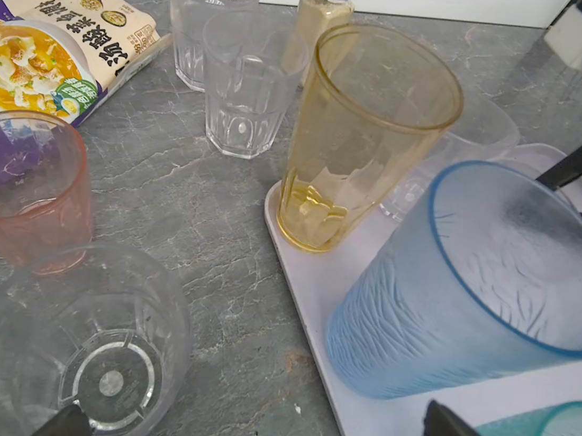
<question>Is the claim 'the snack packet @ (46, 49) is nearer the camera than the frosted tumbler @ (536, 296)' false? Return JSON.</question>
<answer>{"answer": "yes"}</answer>
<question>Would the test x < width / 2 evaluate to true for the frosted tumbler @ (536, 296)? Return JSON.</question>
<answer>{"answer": "no"}</answer>
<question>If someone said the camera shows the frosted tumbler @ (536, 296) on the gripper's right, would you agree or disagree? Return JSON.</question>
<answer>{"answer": "agree"}</answer>
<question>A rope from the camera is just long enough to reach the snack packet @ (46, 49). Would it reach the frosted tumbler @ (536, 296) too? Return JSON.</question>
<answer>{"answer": "yes"}</answer>
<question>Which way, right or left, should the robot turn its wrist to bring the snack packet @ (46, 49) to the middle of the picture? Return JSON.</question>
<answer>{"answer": "left"}</answer>
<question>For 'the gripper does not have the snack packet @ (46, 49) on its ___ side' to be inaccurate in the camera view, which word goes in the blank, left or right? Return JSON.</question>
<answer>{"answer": "left"}</answer>
